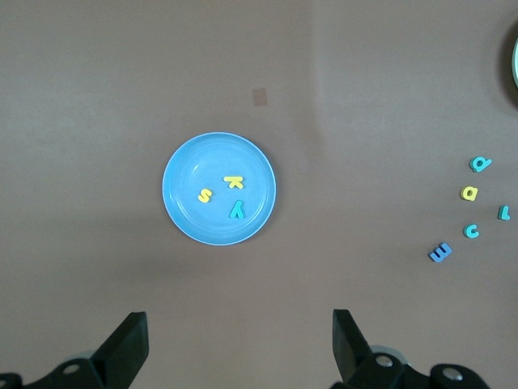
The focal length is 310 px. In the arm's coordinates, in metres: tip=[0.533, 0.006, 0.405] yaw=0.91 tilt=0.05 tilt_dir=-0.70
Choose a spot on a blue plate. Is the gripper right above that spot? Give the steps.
Blue plate: pixel (218, 184)
Where the gripper would land: (256, 201)
Gap right in the image ≈ -0.067 m
Gap up in the image ≈ 0.033 m
Image right, in the arm's axes = (cos(yaw), sin(yaw)) = (cos(0.91), sin(0.91)) = (0.614, 0.790)
Image up, in the arm's axes = (-sin(yaw), cos(yaw)) = (-0.790, 0.614)
Move = gap right × image right + gap up × image up = -0.067 × (0.614, 0.790) + 0.033 × (-0.790, 0.614) = (-0.067, -0.033) m
Target = tip + move = (0.533, 0.006) + (-0.067, -0.033) = (0.466, -0.027) m
Distance to move = √((-0.067)² + (-0.033)²) = 0.075 m
Lined up (within 0.02 m)? 0.075 ≥ 0.02, so no
